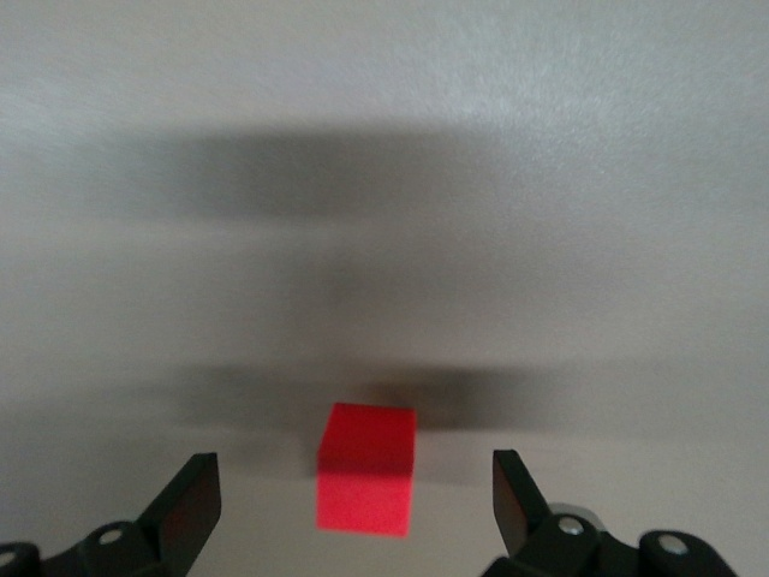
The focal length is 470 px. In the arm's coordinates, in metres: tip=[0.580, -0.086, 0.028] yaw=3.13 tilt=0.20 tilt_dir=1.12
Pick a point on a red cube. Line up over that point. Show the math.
Red cube: at (367, 445)
Spot straight below the gripper: (357, 456)
Offset right in the image ≈ 0.002 m
Offset up in the image ≈ 0.000 m
Image right, in the arm's axes = (cos(yaw), sin(yaw)) = (cos(3.13), sin(3.13)) = (-1.000, 0.012)
Image up, in the arm's axes = (-sin(yaw), cos(yaw)) = (-0.012, -1.000)
Move = offset right × image right + offset up × image up = 0.002 × (-1.000, 0.012) + 0.000 × (-0.012, -1.000) = (-0.002, 0.000) m
New position = tip + move = (0.580, -0.086) + (-0.002, 0.000) = (0.578, -0.086) m
Distance to move = √((-0.002)² + 0.000²) = 0.002 m
Lined up before the move (within 0.02 m)? 0.002 < 0.02, so yes
